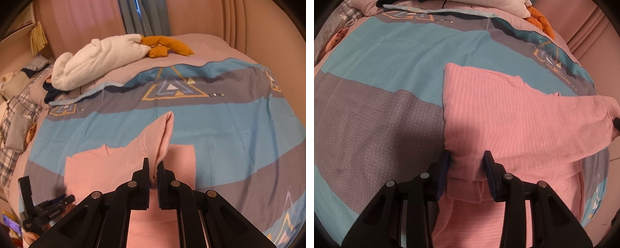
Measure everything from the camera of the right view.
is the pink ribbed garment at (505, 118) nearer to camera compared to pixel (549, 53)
yes
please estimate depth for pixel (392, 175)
~9.5 centimeters
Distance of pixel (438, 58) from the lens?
~16.7 centimeters
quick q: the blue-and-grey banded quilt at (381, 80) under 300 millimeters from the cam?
yes
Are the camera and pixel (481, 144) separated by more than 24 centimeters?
no
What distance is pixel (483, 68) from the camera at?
~18.8 centimeters
